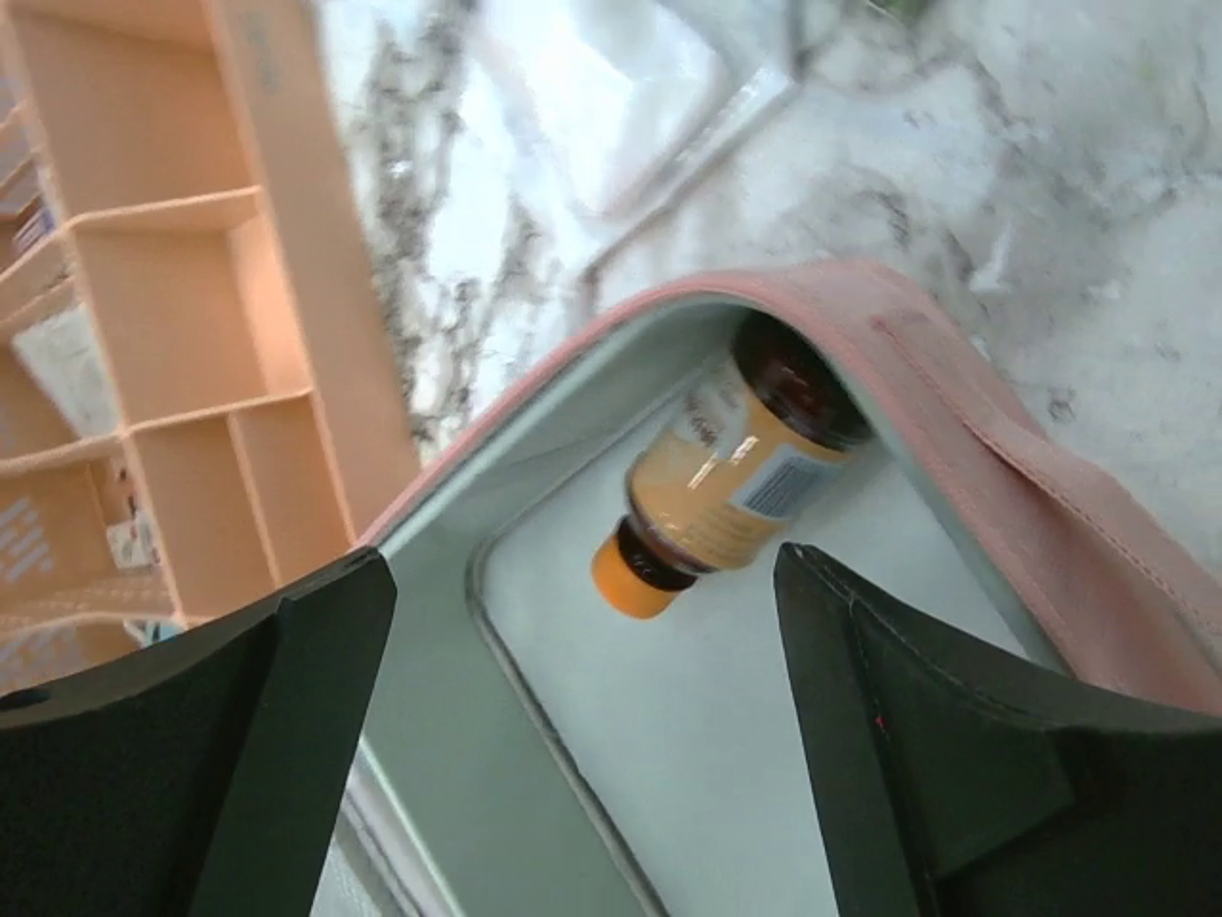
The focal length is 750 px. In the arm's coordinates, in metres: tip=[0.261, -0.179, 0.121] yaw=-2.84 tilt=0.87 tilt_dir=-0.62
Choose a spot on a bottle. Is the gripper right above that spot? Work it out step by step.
Bottle: at (716, 480)
Where the gripper would land: (709, 502)
Error right in the picture ≈ 0.001 m
Error up in the picture ≈ 0.006 m
Picture right, in the arm's axes = (cos(yaw), sin(yaw)) = (cos(-2.84), sin(-2.84)) = (-0.955, -0.297)
Picture up, in the arm's axes = (-sin(yaw), cos(yaw)) = (0.297, -0.955)
Move = error right × picture right + error up × picture up = 0.001 × (-0.955, -0.297) + 0.006 × (0.297, -0.955) = (0.001, -0.006) m
Goal = tip + move = (0.261, -0.179) + (0.001, -0.006) = (0.262, -0.185) m
Distance to move = √(0.001² + (-0.006)²) = 0.006 m
Lined up (within 0.02 m)? 0.006 < 0.02, so yes
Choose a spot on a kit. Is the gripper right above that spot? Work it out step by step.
Kit: at (1032, 461)
Where the gripper would land: (709, 502)
Error right in the picture ≈ 0.072 m
Error up in the picture ≈ 0.022 m
Picture right, in the arm's axes = (cos(yaw), sin(yaw)) = (cos(-2.84), sin(-2.84)) = (-0.955, -0.297)
Picture up, in the arm's axes = (-sin(yaw), cos(yaw)) = (0.297, -0.955)
Move = error right × picture right + error up × picture up = 0.072 × (-0.955, -0.297) + 0.022 × (0.297, -0.955) = (-0.062, -0.042) m
Goal = tip + move = (0.261, -0.179) + (-0.062, -0.042) = (0.199, -0.221) m
Distance to move = √((-0.062)² + (-0.042)²) = 0.075 m
Lined up (within 0.02 m)? 0.075 ≥ 0.02, so no
